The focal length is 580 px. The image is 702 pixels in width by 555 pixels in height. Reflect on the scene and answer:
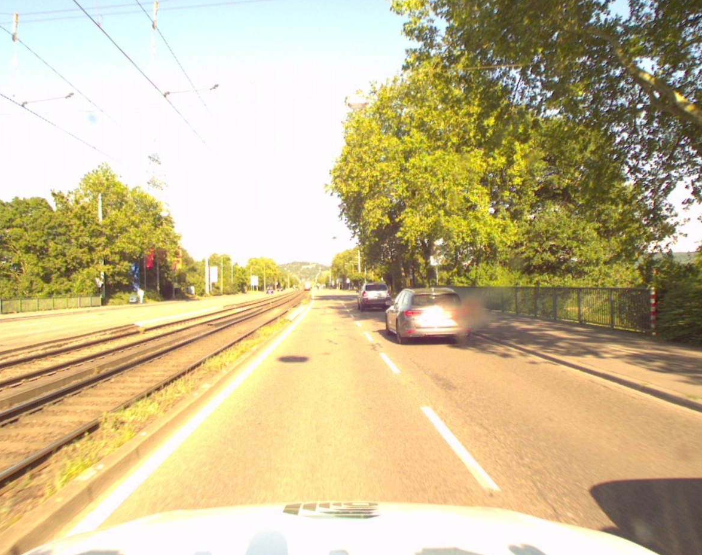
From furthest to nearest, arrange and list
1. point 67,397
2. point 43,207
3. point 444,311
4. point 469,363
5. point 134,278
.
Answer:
point 134,278 > point 43,207 > point 444,311 > point 469,363 > point 67,397

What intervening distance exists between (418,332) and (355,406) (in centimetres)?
660

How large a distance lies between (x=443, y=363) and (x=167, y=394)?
512 cm

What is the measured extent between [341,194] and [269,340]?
3101cm

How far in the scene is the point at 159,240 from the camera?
208 feet

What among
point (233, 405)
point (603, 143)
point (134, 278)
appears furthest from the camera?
point (134, 278)

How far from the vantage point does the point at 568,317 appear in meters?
19.7

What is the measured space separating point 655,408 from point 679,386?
1279 mm

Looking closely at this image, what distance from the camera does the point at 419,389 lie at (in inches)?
334

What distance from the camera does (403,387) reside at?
8785mm

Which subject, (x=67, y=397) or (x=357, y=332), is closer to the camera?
(x=67, y=397)

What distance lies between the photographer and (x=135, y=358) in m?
14.0

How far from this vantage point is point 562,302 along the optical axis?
2014 centimetres

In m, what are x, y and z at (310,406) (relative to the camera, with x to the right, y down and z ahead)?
(-0.53, 1.61, 7.33)

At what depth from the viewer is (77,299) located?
4920 centimetres

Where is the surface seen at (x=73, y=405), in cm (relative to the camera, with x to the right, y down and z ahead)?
(-422, 192, 858)

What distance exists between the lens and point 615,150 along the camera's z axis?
19167 mm

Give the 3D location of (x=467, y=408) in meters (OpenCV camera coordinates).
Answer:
(1.42, 1.59, 7.23)

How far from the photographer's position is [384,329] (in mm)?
20161

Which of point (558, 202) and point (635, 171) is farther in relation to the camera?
point (558, 202)

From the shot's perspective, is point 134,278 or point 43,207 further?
point 134,278

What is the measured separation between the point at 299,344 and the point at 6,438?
8892mm

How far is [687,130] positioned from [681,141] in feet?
12.7
